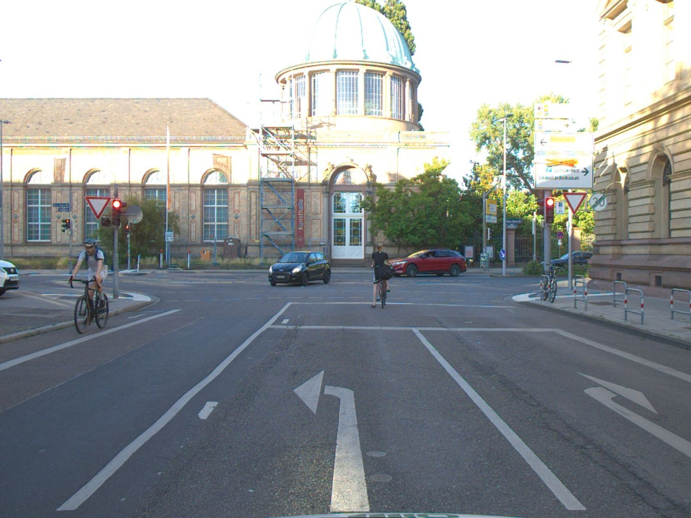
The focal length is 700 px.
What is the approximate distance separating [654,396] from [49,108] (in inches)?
2611

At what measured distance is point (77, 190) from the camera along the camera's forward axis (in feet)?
192

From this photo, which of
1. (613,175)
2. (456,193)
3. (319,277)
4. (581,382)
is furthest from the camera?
(456,193)

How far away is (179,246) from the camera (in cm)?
5805

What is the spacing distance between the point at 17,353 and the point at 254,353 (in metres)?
3.90

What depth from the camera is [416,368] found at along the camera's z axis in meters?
9.27

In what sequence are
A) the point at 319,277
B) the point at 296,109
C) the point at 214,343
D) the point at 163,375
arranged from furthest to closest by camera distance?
the point at 296,109
the point at 319,277
the point at 214,343
the point at 163,375

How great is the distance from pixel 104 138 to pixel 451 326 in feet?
167

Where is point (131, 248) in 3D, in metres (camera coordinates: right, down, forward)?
(-15.97, -0.74, 52.51)

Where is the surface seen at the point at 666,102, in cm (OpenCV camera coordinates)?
(964, -447, 2066)

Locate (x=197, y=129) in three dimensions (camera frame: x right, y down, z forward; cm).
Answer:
(-1264, -1058, 6003)

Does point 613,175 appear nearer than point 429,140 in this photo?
Yes

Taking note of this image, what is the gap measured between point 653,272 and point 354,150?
3709 cm

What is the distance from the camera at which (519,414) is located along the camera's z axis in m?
6.65

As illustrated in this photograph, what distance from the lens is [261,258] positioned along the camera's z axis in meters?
53.9

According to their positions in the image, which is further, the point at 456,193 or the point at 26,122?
the point at 26,122

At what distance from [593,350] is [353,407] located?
5793mm

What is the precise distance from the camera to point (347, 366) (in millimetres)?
9388

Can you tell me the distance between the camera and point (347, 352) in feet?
35.1

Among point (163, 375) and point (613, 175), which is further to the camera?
point (613, 175)

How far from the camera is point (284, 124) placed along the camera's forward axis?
5462 cm

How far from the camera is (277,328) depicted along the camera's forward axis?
1388 cm

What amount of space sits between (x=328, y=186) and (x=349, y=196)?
203 cm
